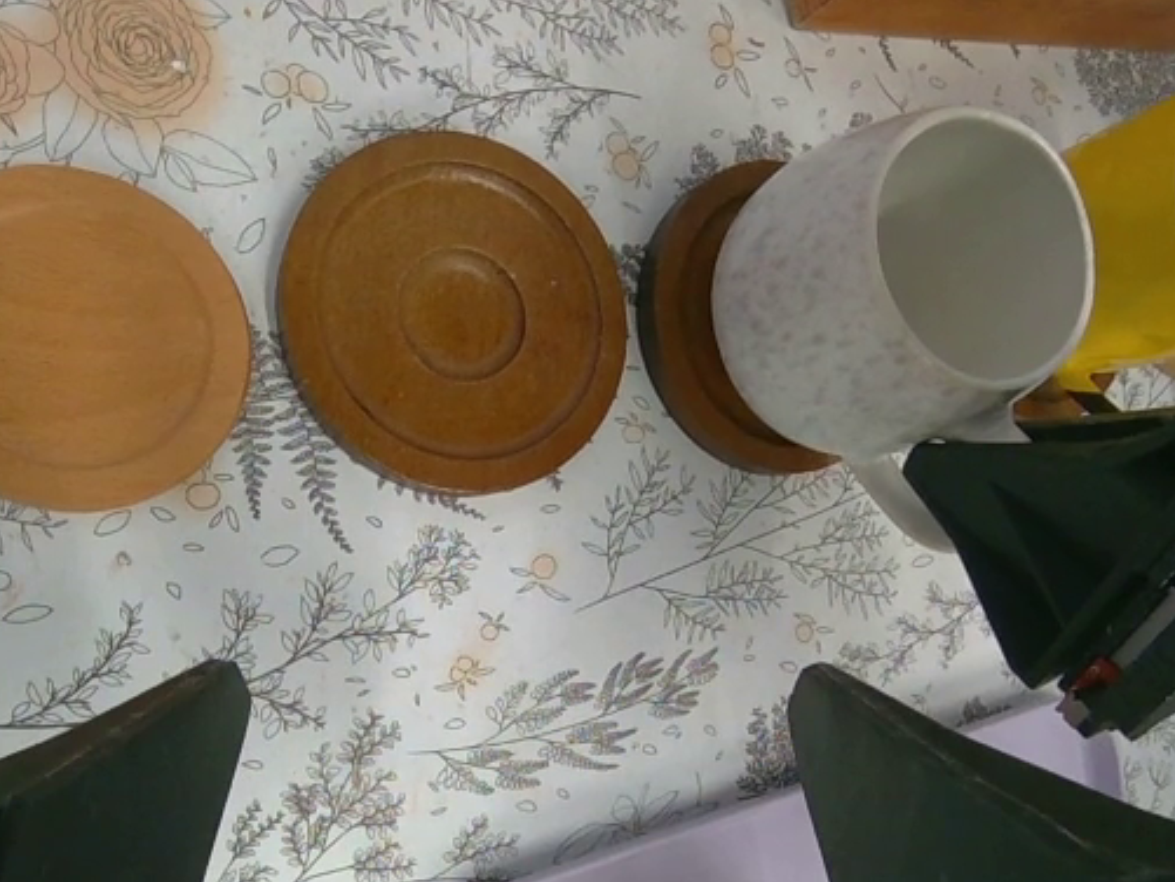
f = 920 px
viewer distance to the white cup at [932, 221] ... 281 millimetres
